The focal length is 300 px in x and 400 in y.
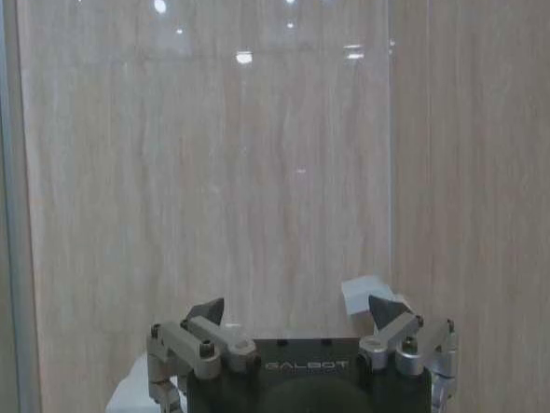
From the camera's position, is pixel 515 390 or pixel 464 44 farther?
pixel 464 44

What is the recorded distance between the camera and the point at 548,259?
1.048ft

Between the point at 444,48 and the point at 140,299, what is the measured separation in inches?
35.33

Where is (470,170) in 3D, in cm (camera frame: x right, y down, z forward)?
(30.7, -4.3, 46.4)

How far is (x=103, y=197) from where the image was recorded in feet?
2.94

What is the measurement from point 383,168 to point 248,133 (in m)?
0.39

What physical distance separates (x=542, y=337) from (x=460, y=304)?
16.1 cm

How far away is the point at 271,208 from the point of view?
33.98 inches

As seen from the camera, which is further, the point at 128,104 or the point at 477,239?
the point at 128,104

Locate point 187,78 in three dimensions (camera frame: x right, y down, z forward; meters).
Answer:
(-0.247, -0.271, 0.868)

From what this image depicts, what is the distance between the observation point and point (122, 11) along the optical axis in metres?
0.89

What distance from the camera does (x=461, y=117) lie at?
1.599 ft

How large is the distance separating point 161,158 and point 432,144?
699mm

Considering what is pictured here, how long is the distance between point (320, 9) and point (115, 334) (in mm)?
922

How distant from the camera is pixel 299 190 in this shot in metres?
0.86

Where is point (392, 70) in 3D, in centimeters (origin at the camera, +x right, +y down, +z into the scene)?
(31.6, -27.4, 80.5)

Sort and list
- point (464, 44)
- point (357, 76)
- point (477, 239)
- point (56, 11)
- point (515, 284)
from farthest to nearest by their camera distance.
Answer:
point (56, 11)
point (357, 76)
point (464, 44)
point (477, 239)
point (515, 284)

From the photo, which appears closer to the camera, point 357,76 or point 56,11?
point 357,76

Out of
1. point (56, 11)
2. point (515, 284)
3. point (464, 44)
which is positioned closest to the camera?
point (515, 284)

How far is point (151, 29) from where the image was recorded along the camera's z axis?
880 millimetres

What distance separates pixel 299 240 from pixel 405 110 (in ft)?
1.23

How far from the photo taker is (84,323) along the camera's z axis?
0.91 metres

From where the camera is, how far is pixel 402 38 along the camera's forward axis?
73.9 cm
